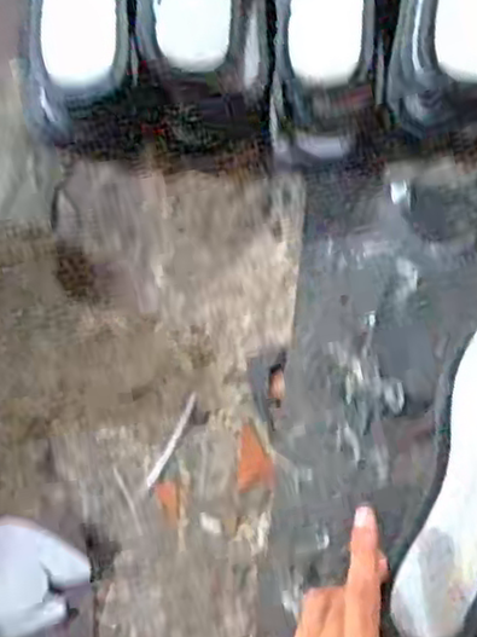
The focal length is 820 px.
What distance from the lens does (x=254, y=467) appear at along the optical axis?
0.561 m

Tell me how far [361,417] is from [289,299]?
100 millimetres

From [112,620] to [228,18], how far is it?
0.399m

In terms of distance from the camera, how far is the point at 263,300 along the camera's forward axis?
590mm

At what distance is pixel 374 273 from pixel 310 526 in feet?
0.586

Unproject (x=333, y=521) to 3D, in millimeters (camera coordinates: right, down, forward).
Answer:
(62, 132, 533)

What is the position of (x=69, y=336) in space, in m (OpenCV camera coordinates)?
(-0.120, 0.013, 0.593)

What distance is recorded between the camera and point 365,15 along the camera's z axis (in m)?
0.556

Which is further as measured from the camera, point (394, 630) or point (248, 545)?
point (248, 545)

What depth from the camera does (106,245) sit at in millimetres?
610

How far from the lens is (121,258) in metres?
0.608

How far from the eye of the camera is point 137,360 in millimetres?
587

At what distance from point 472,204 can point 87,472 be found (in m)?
0.331

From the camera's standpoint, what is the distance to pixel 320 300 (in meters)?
0.577

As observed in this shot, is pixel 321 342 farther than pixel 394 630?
Yes

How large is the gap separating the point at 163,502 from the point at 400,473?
15.9cm

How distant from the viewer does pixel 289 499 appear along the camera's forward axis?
21.14 inches

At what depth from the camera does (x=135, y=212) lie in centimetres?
61.5

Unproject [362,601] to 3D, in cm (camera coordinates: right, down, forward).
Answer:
(6.8, 15.3, 44.4)

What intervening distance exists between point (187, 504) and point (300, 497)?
0.077 m
